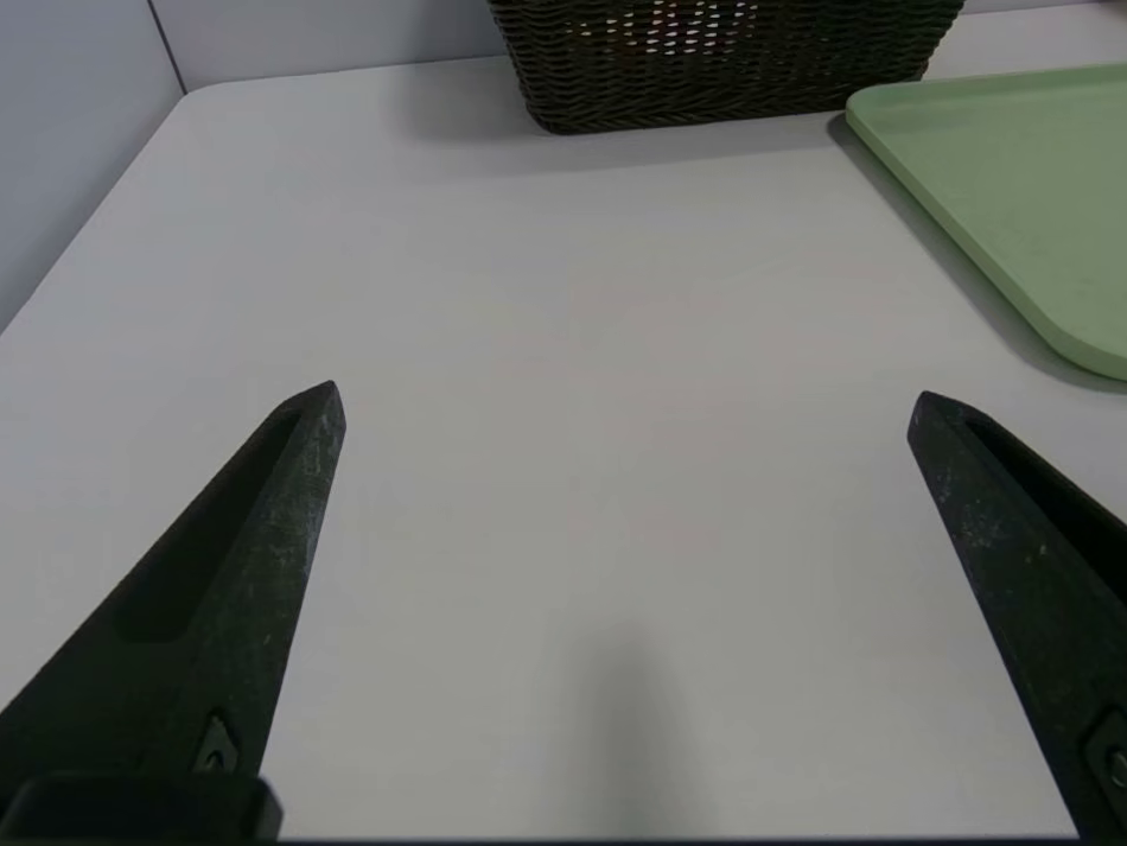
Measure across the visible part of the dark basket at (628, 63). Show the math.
Actual size ≈ 23.6 cm
Edges: (515, 66), (924, 66)
Size in the image = 924 − 515 = 409 px
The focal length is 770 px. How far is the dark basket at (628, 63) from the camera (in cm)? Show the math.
Depth = focal length × actual size / size in the image = 770 × 23.6 / 409 = 44.4 cm
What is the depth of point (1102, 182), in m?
0.360
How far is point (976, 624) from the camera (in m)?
0.202
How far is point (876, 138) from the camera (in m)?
0.388
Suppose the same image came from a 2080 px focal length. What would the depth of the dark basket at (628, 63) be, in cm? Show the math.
Depth = focal length × actual size / size in the image = 2080 × 23.6 / 409 = 120.0 cm
